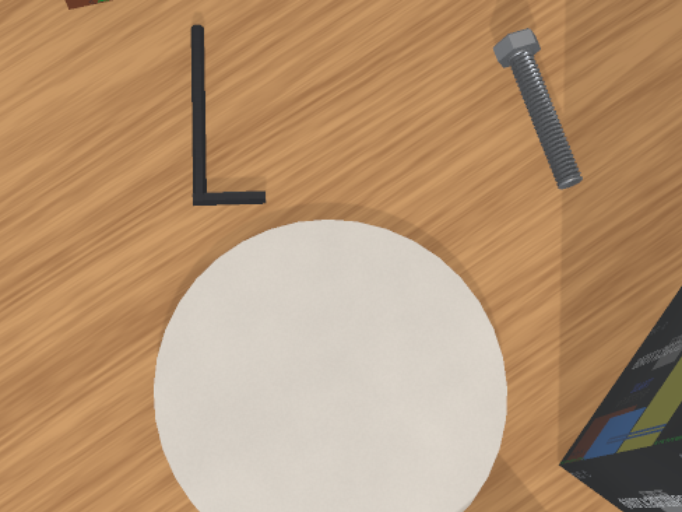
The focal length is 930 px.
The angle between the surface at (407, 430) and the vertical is 90 degrees.
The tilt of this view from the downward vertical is 17 degrees.
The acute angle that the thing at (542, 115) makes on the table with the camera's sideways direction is 72 degrees.
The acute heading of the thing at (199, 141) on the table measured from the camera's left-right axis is 87 degrees.
